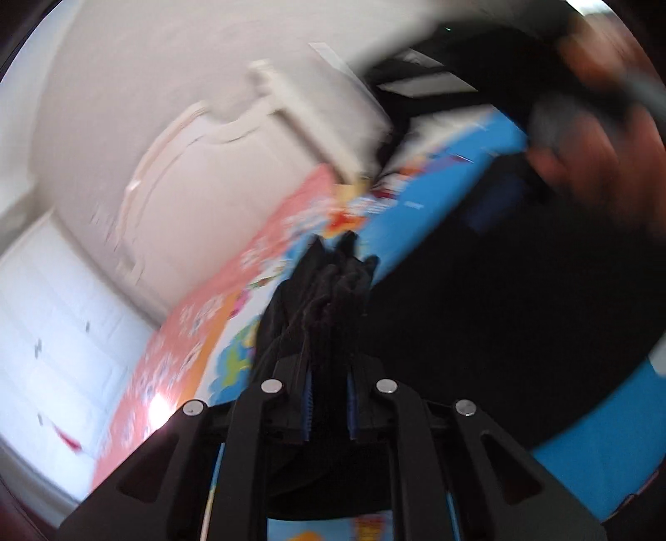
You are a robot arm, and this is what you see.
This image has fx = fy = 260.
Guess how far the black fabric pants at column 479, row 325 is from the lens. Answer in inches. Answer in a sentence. The estimated depth of the black fabric pants at column 479, row 325 from the camera is 6.7 in.
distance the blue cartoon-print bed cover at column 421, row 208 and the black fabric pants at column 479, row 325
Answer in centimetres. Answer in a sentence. The blue cartoon-print bed cover at column 421, row 208 and the black fabric pants at column 479, row 325 are 23.0 cm apart.
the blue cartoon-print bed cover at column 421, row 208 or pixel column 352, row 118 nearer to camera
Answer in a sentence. Of the blue cartoon-print bed cover at column 421, row 208 and pixel column 352, row 118, the one in front from the camera's view is the blue cartoon-print bed cover at column 421, row 208.
